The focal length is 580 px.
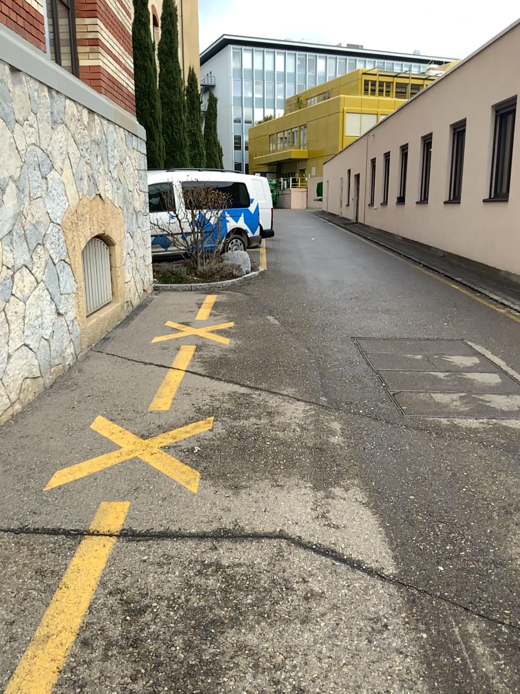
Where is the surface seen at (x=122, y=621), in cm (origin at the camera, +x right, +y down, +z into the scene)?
(-50, 103, 211)

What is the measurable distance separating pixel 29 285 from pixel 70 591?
8.22ft

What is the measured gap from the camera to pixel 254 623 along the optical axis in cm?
211

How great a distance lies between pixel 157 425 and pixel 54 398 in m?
0.98

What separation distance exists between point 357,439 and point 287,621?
172cm

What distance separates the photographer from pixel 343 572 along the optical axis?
7.87ft

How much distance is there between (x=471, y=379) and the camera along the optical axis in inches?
195

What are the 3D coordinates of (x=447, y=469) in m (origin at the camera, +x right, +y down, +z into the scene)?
(1.08, 0.75, 3.32)

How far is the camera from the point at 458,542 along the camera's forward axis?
2.62m

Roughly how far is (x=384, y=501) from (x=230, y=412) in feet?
4.77

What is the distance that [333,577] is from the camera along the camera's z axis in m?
2.37

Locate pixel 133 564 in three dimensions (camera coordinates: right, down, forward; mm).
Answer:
(-532, 946, 2434)

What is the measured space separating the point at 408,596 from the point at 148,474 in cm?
152

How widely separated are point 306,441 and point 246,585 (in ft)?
4.67

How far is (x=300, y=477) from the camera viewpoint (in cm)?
319

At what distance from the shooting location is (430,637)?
6.80 feet

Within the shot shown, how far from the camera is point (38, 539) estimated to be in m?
2.59

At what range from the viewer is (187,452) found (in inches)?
135
